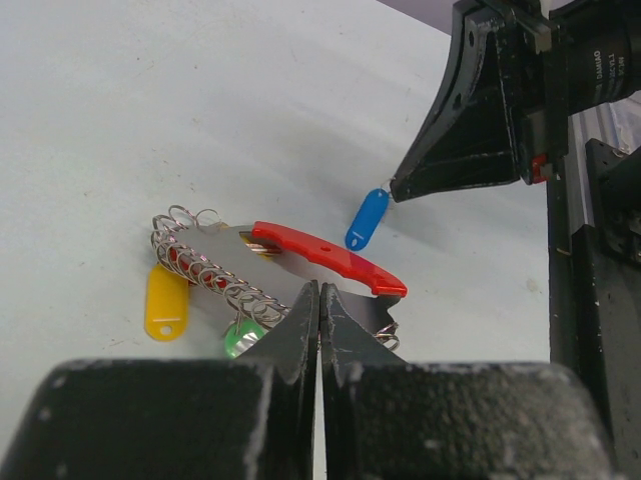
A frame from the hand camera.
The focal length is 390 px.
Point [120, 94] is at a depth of 0.32 metres.
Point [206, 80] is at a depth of 0.36 metres.
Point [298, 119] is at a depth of 0.36 metres.
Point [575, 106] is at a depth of 0.21 metres.
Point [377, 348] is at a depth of 0.08 metres.
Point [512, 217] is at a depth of 0.37 metres.
